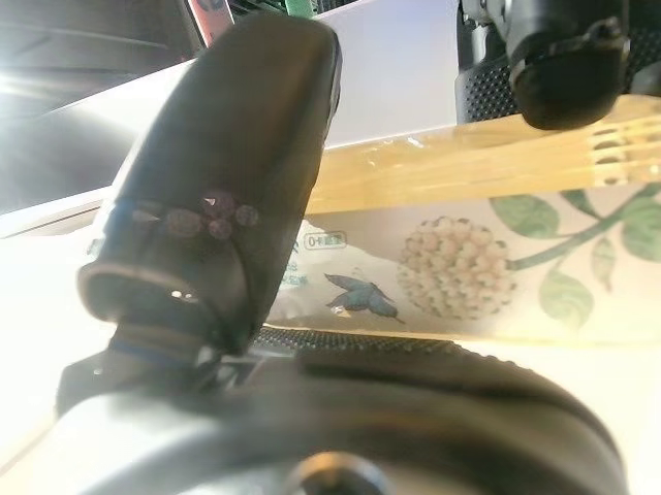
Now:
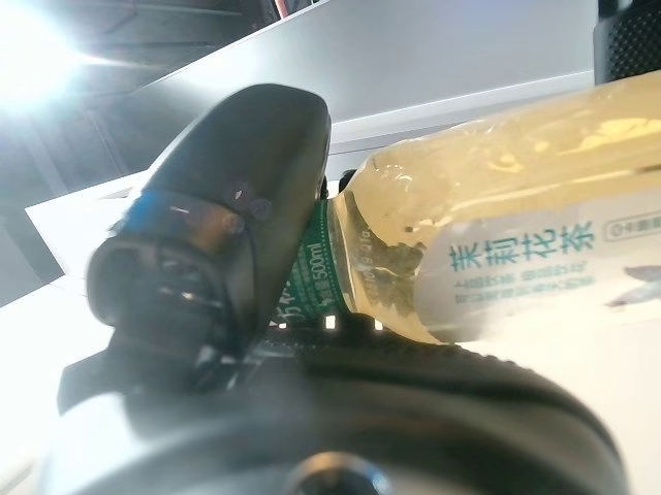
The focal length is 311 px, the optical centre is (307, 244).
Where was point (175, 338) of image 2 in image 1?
moved
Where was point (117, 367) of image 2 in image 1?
moved
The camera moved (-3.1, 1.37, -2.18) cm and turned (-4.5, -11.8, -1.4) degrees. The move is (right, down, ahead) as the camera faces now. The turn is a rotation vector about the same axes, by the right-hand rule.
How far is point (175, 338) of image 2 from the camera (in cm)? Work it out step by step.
In image 1: it moved, so can't triangulate
Depth: about 5.2 cm
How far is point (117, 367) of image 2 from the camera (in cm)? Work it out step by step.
In image 1: it moved, so can't triangulate
Depth: about 5.2 cm
